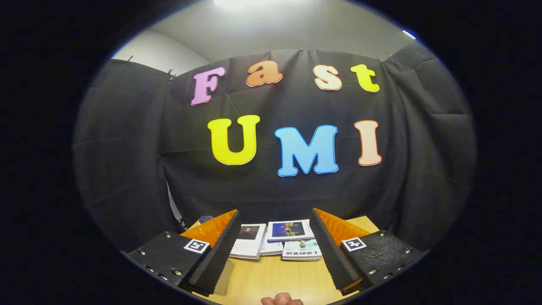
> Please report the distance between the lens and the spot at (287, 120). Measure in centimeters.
That's 79.5 centimeters.
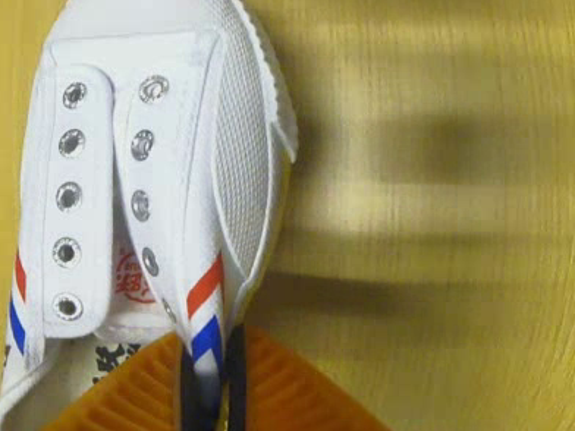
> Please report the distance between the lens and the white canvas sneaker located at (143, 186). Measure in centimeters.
That's 12.4 centimeters.
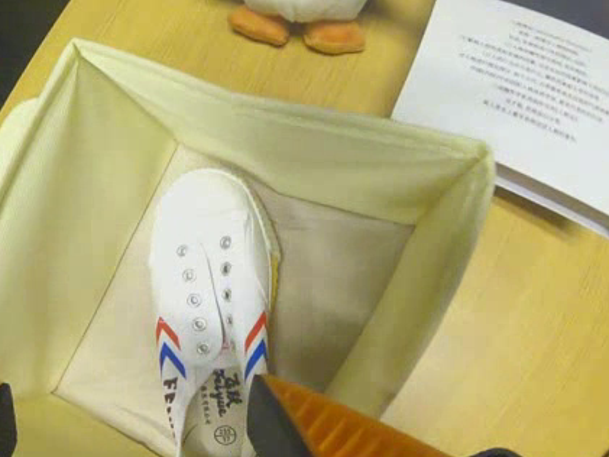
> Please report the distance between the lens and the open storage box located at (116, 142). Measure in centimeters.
That's 26.6 centimeters.
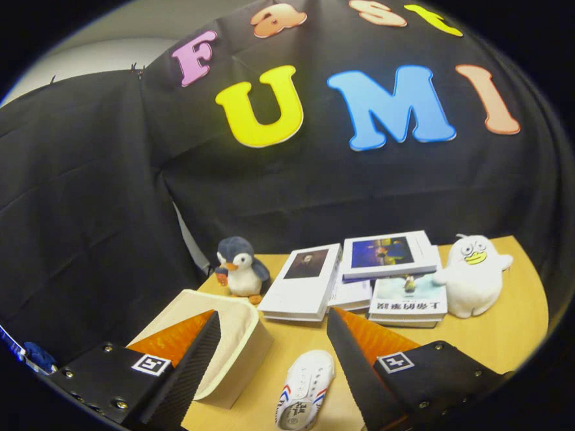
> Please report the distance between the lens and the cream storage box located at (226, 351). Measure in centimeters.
That's 39.6 centimeters.
